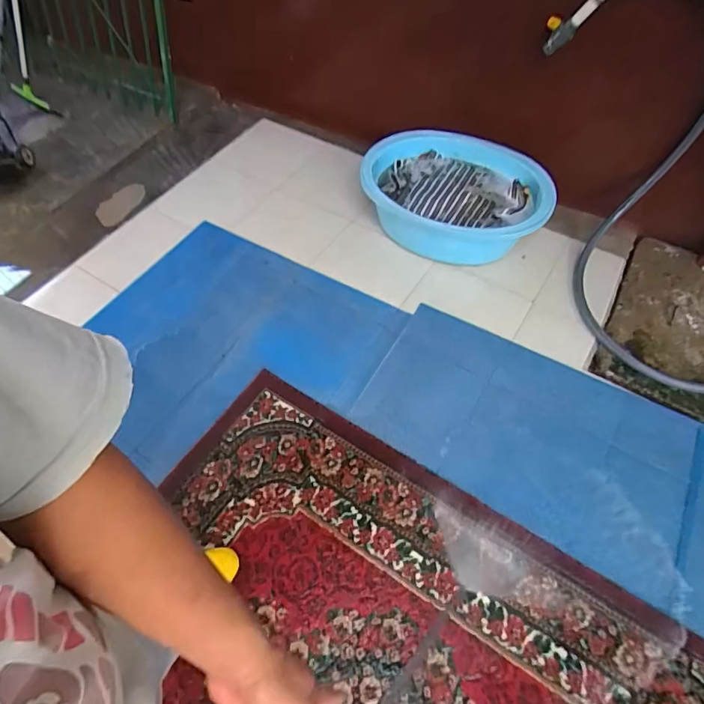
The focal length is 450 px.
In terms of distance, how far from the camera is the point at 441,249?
64.50 inches

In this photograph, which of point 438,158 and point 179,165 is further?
point 179,165

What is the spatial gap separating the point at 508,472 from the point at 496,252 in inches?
29.30

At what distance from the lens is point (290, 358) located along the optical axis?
1568mm

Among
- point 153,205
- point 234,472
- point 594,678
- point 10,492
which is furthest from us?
point 153,205

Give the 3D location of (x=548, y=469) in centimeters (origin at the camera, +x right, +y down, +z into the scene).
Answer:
(54.3, 32.6, 125.3)

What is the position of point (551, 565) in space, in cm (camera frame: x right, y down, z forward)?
(50.0, 53.4, 113.7)

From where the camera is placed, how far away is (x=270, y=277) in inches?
67.23

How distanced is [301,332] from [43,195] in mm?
1376

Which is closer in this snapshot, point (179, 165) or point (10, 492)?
point (10, 492)

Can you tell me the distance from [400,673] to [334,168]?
178.9 centimetres

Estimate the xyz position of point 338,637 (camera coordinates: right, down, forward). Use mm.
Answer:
(-31, 676, 1073)

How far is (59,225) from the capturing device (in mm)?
1969

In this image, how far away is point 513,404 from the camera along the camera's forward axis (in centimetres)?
135.0

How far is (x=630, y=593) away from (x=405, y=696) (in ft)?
1.928

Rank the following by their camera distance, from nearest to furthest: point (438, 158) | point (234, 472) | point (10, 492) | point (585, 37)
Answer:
1. point (10, 492)
2. point (234, 472)
3. point (585, 37)
4. point (438, 158)

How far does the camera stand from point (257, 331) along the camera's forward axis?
161.5 cm

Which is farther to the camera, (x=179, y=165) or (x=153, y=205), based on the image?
(x=179, y=165)

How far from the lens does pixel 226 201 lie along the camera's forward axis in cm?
207.3

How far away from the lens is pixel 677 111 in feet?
5.091

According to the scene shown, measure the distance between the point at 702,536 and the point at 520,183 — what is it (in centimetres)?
122.9

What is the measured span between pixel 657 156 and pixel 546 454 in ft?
4.046

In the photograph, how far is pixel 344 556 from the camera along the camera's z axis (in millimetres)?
1165
